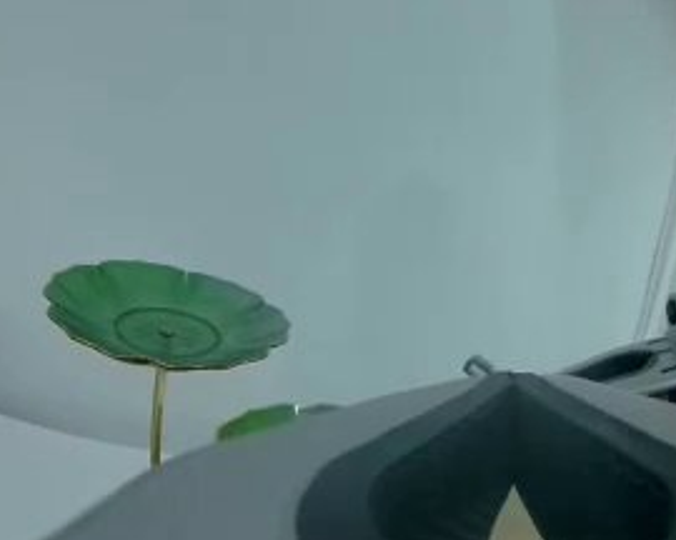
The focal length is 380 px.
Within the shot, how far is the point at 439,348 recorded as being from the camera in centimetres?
79.7

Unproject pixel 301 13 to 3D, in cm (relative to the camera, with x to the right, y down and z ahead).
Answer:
(-8.5, -38.2, 52.8)

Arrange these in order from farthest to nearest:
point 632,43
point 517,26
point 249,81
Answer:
point 632,43 → point 517,26 → point 249,81

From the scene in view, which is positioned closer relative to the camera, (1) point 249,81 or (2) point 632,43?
(1) point 249,81

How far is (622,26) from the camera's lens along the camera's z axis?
0.68 m

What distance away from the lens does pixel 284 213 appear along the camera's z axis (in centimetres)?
62.6

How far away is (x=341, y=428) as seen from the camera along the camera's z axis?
8.2 cm

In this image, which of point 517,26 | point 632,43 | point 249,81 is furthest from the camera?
point 632,43

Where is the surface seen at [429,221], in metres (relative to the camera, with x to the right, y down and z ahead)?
(0.166, -0.089, 0.699)

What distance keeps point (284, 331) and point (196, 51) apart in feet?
1.43

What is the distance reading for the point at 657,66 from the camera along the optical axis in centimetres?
76.1

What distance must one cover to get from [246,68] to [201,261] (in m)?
0.29

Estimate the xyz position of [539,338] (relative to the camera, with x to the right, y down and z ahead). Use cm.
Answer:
(50.1, 20.1, 89.7)

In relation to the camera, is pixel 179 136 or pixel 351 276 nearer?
pixel 179 136

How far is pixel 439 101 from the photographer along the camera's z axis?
0.63 m

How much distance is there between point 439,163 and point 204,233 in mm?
412

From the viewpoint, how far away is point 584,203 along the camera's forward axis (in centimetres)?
81.4

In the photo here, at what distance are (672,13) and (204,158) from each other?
4.707 ft

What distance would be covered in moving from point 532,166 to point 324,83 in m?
0.48

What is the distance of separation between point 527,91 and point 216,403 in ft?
2.77

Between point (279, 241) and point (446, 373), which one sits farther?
point (446, 373)

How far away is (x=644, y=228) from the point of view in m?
0.95

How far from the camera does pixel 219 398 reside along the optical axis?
0.69 m
